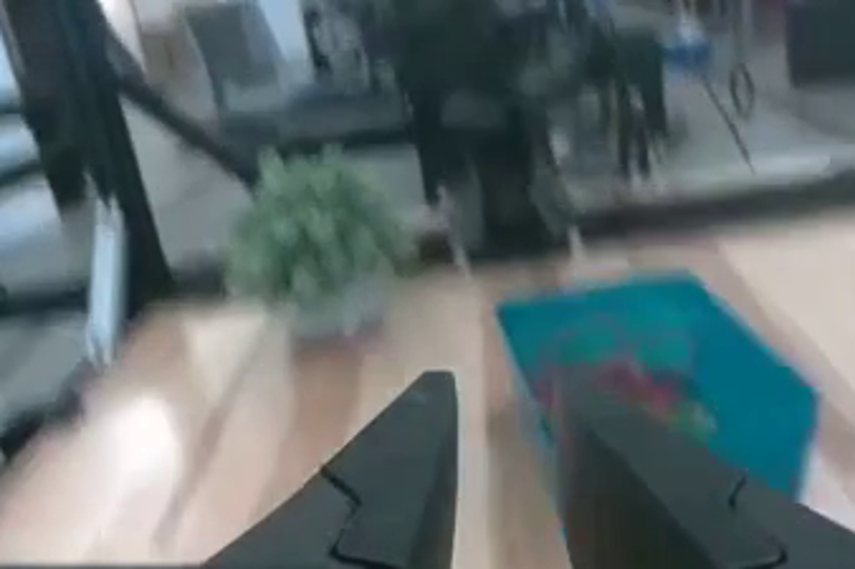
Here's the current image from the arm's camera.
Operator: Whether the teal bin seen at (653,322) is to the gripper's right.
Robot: Yes.
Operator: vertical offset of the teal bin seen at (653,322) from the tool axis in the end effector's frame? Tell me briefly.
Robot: Go 16.3 cm down.
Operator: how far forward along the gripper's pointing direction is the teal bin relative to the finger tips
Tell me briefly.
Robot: Looks like 37.9 cm.
